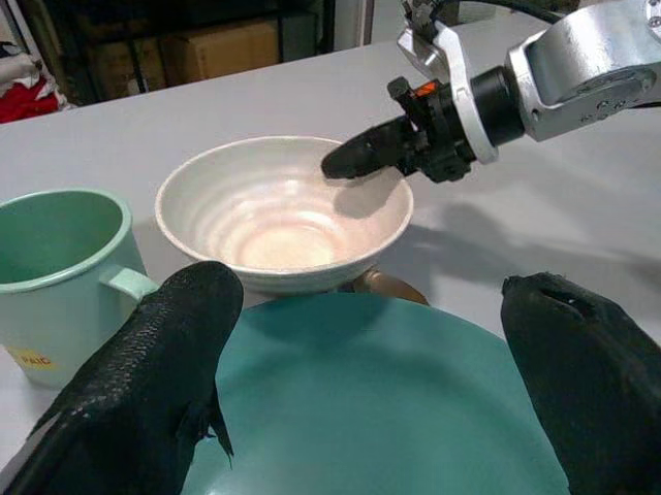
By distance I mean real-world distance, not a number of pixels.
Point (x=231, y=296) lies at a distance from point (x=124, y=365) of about 0.03 m.
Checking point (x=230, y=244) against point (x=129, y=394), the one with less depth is point (x=129, y=394).
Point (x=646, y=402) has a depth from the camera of 0.06 m.
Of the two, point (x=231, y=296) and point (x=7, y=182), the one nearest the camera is point (x=231, y=296).
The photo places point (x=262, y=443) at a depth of 0.21 m.
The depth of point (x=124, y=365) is 0.06 m.
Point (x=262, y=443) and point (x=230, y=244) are 0.14 m apart.
